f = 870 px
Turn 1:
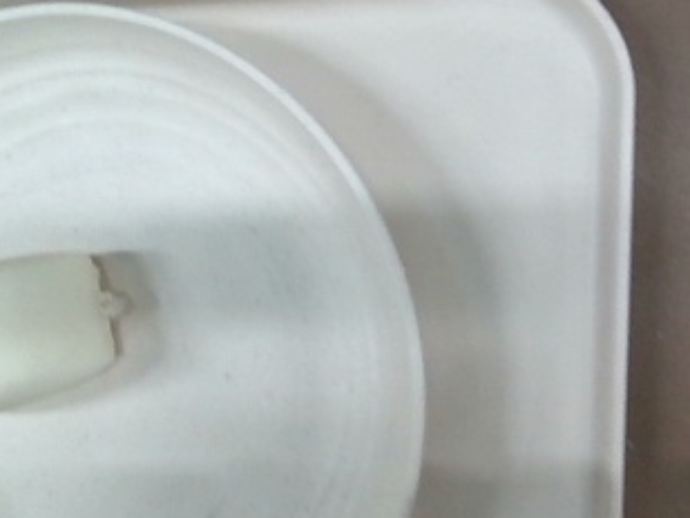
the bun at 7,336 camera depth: 227 millimeters
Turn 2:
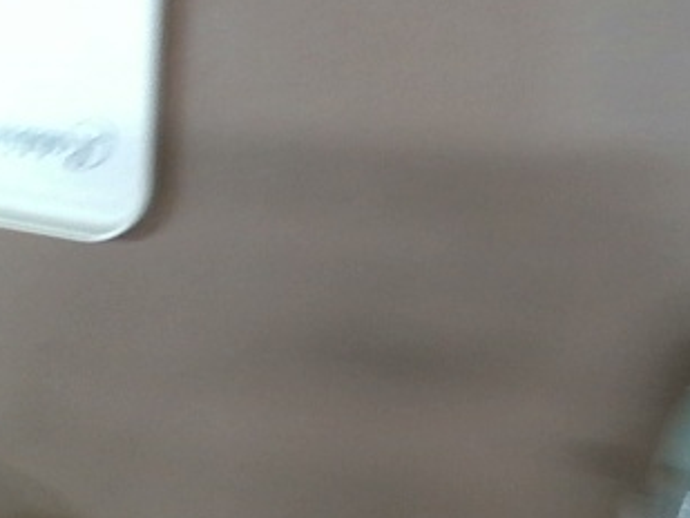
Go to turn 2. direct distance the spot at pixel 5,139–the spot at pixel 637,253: 337 millimeters
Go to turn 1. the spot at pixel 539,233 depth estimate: 218 millimeters
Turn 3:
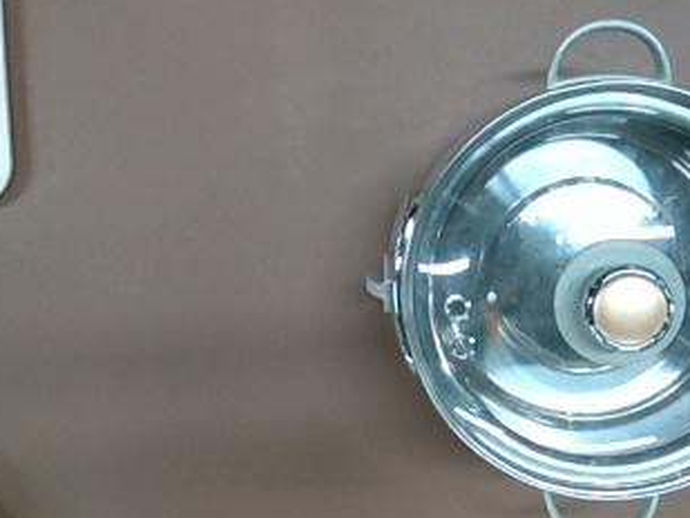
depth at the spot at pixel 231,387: 648 millimeters
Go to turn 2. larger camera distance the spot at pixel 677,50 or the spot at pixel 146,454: the spot at pixel 146,454
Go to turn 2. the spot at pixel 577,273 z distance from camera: 390 millimeters
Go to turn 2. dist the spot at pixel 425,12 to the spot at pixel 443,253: 112 millimeters
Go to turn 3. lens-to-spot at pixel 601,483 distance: 488 millimeters
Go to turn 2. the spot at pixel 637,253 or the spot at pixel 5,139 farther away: the spot at pixel 5,139
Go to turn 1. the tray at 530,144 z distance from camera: 217 millimeters
